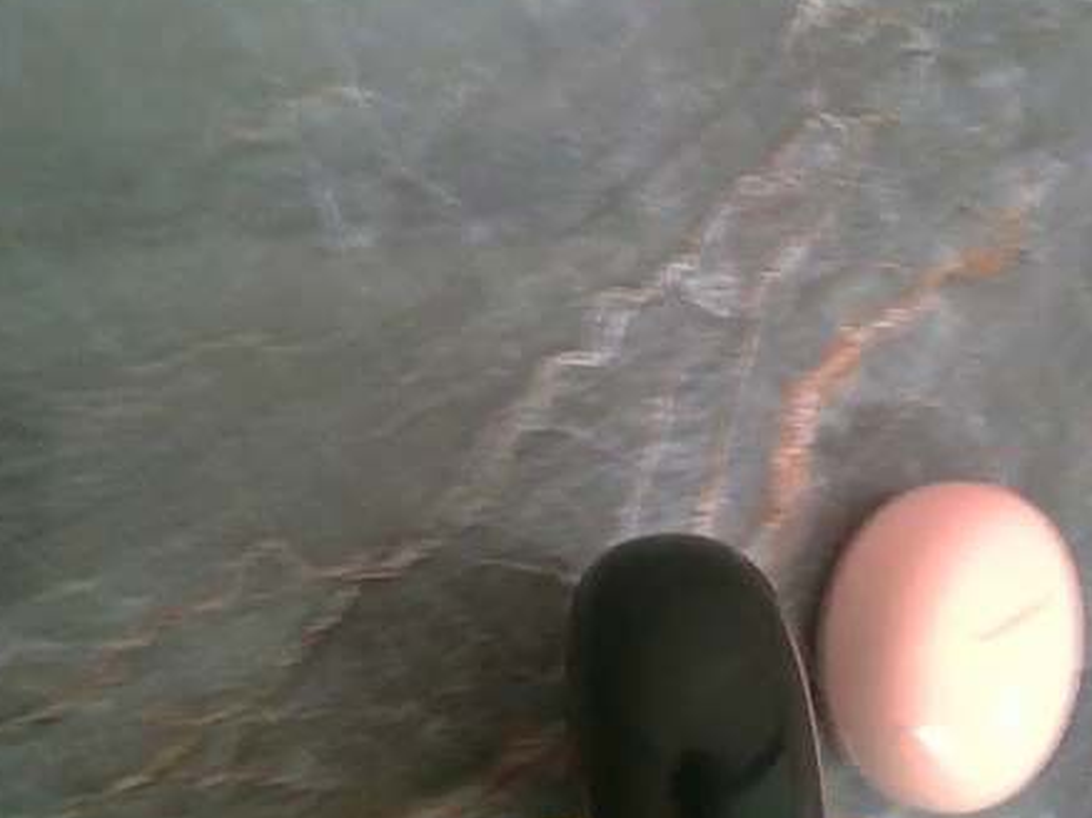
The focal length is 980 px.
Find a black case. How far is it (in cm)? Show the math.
Position in the image: (681, 677)
Edge pixels: (581, 809), (821, 782)
Apparent size = sqrt((821 - 581)^2 + (809 - 782)^2) = 242 px
Actual size: about 2.0 cm
Distance from the camera = focal length * actual size / apparent size = 980 * 2.0 / 242 = 8.1 cm
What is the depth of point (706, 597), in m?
0.084
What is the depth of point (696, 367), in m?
0.129
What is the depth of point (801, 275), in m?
0.141
